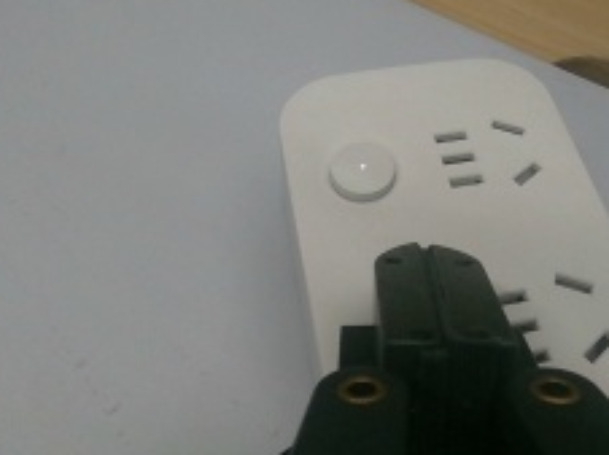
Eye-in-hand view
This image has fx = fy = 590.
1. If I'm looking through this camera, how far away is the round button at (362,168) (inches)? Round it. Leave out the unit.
5
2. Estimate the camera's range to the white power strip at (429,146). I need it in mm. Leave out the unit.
134
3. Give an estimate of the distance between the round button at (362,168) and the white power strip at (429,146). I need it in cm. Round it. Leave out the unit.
2
